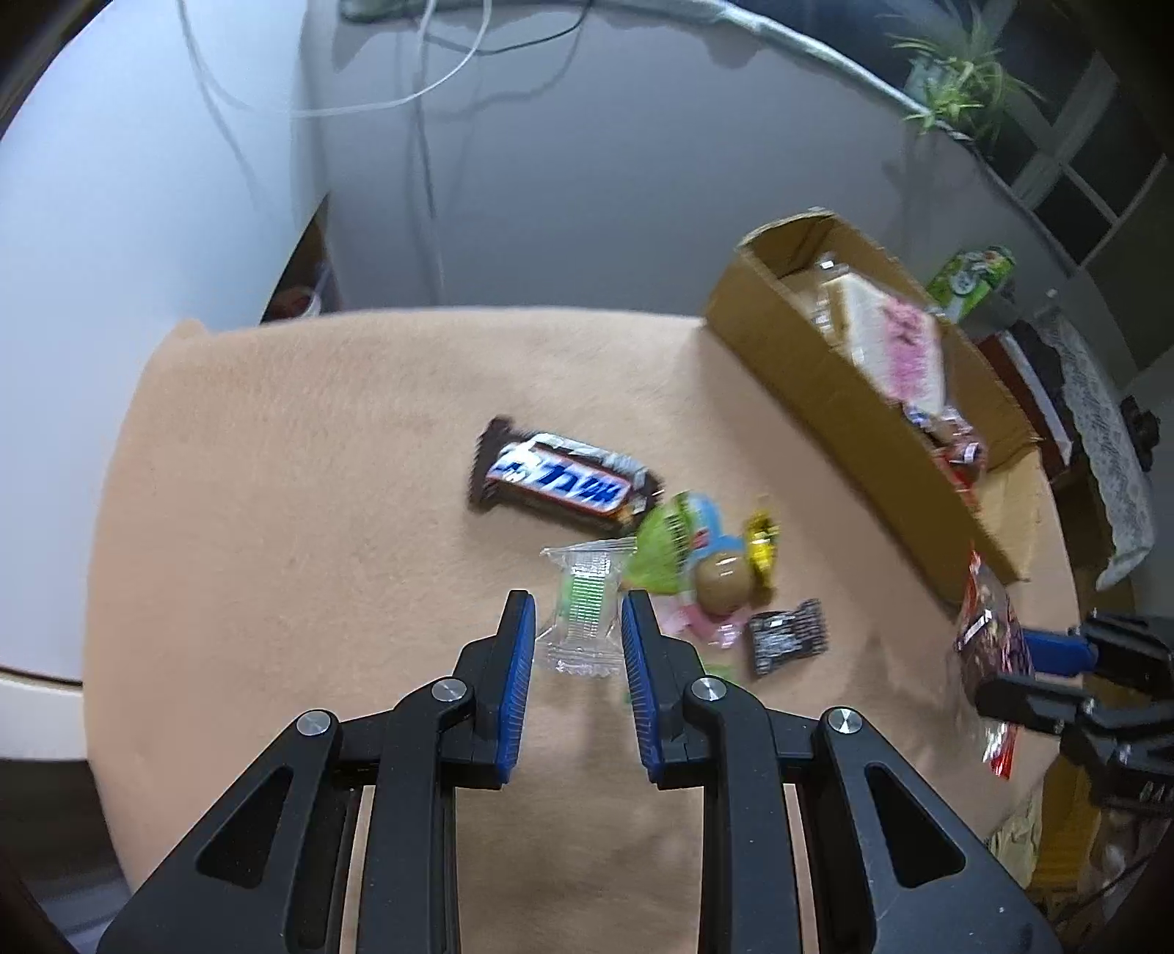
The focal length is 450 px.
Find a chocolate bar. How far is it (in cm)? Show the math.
Pixel: (596, 488)
Edge pixels: (558, 517), (576, 440)
Size in pixels = sqrt((576 - 558)^2 + (517 - 440)^2) = 79 px
Physical size ≈ 3.3 cm
Depth = focal length * physical size / size in pixels = 450 * 3.3 / 79 = 18.8 cm
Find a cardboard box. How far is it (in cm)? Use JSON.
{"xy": [760, 306], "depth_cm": 21.3}
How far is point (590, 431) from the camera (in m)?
0.214
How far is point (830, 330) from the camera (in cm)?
23.3
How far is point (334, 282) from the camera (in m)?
0.597
